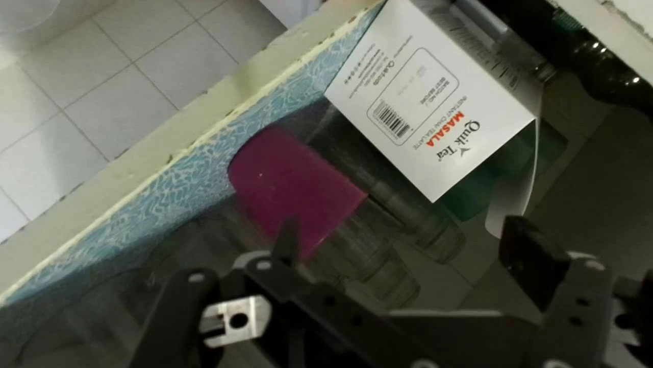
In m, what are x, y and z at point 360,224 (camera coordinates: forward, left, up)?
(0.407, -0.034, -0.043)

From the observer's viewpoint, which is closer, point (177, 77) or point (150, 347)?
point (150, 347)

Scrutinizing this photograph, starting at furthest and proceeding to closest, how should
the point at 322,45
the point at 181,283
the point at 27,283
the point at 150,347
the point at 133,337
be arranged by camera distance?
the point at 133,337 > the point at 322,45 > the point at 27,283 > the point at 181,283 > the point at 150,347

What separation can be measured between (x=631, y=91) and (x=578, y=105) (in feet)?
1.181

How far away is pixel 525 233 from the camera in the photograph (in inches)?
5.52

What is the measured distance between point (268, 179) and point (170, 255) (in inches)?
4.03

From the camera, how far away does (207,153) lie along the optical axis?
0.738 feet

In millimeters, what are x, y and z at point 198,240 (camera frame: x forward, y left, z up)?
(291, 102, -43)

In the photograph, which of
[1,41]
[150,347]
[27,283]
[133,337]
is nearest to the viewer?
[150,347]

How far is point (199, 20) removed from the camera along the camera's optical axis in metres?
0.541

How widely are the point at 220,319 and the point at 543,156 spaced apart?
0.412 m

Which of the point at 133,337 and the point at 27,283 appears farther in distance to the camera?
the point at 133,337

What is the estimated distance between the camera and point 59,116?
0.483 metres

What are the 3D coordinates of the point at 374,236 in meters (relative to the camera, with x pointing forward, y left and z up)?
(0.439, -0.053, -0.060)

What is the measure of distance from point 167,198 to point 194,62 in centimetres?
36.2

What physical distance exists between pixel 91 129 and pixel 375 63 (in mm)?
404

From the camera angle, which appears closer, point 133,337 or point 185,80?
point 133,337

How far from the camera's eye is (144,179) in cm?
19.4

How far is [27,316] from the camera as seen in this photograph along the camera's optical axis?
0.667 feet

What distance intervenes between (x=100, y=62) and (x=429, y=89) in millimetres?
462

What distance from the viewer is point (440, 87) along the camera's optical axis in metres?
0.258

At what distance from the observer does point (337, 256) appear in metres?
0.413

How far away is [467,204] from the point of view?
0.490m
